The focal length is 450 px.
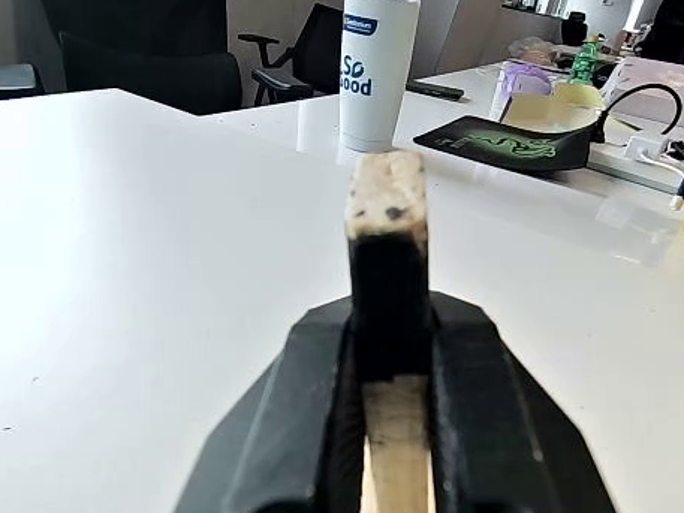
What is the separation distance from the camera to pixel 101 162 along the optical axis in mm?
423

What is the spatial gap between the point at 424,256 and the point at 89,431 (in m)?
0.18

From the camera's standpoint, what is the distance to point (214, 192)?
1.310 feet

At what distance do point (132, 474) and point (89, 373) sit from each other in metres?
0.06

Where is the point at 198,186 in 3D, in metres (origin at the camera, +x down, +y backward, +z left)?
(-0.060, -0.407, 0.122)

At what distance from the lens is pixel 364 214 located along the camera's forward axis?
0.07 m

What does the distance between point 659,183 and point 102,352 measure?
66.1 cm

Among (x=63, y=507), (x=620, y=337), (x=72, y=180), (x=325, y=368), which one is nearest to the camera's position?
(x=325, y=368)

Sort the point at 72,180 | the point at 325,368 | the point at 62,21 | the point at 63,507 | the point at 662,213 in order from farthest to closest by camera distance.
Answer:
the point at 62,21, the point at 662,213, the point at 72,180, the point at 63,507, the point at 325,368

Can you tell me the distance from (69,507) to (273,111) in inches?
22.80

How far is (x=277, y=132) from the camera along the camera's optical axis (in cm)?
58.4

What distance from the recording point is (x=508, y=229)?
0.41m

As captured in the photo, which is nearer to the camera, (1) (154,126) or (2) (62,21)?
(1) (154,126)

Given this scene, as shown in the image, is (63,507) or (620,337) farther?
(620,337)

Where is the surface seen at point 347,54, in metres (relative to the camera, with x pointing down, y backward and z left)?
(-0.229, -0.529, -0.008)

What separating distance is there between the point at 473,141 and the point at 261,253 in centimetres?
46.5

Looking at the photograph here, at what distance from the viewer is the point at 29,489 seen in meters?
0.17

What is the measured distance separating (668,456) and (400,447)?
0.20 m

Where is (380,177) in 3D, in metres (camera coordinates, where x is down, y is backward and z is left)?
(-0.013, -0.076, -0.007)

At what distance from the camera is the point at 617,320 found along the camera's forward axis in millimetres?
294

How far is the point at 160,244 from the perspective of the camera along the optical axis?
31.7 centimetres

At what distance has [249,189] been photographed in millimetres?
415

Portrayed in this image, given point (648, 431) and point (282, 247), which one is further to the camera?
point (282, 247)
